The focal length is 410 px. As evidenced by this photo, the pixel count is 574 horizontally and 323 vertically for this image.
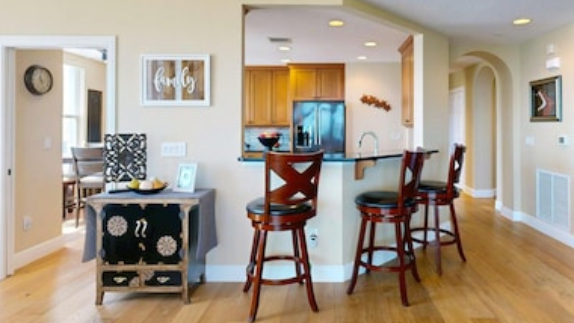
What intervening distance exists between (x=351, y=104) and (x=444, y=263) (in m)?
3.89

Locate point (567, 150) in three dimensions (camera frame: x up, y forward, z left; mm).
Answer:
(115, 4026, -2976)

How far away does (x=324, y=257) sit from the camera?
11.1 ft

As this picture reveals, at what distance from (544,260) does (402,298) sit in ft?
5.77

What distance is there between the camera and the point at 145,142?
3356mm

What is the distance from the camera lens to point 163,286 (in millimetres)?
3062

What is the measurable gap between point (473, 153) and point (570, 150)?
289 centimetres

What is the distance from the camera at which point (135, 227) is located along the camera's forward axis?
3049 mm

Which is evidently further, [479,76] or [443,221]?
[479,76]

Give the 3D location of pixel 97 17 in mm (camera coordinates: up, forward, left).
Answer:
(1179, 3396, 1514)

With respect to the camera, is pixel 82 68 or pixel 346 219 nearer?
pixel 346 219

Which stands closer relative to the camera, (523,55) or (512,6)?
(512,6)

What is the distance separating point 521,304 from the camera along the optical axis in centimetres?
279

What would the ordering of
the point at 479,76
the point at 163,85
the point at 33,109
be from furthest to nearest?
1. the point at 479,76
2. the point at 33,109
3. the point at 163,85

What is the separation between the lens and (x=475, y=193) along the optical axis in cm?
693

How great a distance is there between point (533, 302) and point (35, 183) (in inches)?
171

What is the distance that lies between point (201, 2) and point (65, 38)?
44.3 inches

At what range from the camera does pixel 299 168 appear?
3229 millimetres

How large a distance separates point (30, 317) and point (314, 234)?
197 centimetres

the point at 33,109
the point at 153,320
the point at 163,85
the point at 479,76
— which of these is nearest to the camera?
the point at 153,320

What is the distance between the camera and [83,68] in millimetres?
6624

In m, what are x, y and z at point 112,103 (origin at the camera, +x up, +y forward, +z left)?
(0.48, 3.40, 1.37)

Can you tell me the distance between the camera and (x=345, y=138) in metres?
6.89
